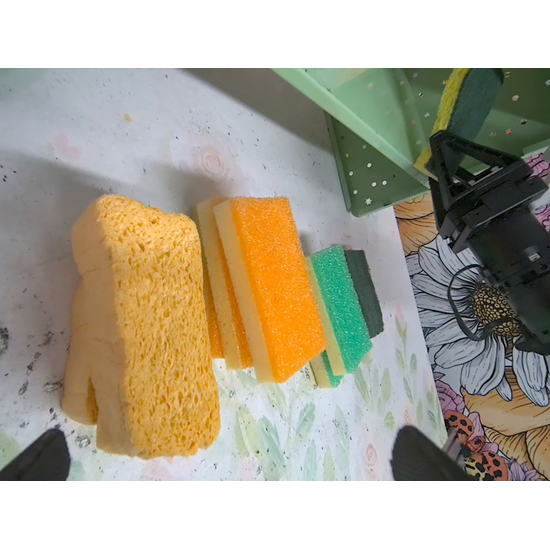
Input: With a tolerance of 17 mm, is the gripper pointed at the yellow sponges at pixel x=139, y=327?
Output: no
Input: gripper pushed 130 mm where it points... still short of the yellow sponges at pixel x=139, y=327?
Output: no
